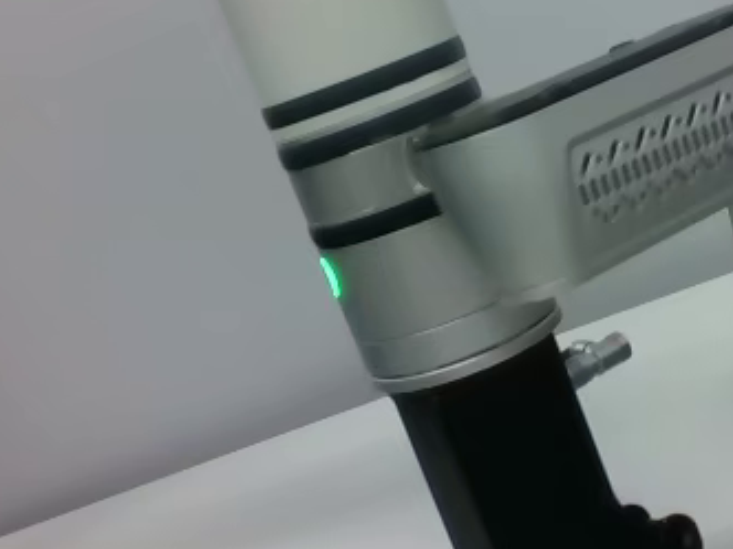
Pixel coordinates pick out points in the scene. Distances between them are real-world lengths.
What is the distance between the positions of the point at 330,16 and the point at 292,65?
0.018m

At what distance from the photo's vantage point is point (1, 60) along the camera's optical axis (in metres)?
0.806

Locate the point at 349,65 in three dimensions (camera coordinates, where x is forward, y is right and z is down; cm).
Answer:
(38.1, -0.5, -6.0)

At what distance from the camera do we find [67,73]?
0.812m

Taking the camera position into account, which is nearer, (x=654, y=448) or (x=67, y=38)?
(x=654, y=448)

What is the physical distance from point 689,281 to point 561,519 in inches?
20.71

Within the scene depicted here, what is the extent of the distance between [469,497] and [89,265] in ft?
1.621

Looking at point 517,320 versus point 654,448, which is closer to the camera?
point 517,320

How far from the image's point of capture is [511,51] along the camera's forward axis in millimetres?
847

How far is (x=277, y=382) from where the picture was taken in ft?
2.870

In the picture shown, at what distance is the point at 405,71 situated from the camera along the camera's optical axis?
38.3cm

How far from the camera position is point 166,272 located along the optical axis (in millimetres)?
848

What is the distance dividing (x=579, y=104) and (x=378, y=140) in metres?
0.060

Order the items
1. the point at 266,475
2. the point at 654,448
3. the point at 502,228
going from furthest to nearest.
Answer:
the point at 266,475
the point at 654,448
the point at 502,228

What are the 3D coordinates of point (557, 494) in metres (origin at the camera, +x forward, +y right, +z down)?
(0.398, 0.057, 0.066)

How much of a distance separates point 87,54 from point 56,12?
0.096ft

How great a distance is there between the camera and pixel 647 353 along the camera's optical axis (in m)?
0.773

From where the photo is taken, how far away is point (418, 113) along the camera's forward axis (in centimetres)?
38.3

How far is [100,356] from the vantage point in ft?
2.804

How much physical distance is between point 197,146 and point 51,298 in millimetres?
128

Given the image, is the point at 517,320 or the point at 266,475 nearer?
the point at 517,320

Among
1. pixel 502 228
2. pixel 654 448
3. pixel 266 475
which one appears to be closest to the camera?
pixel 502 228

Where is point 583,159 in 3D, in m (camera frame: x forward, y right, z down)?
(0.362, 0.059, -0.031)
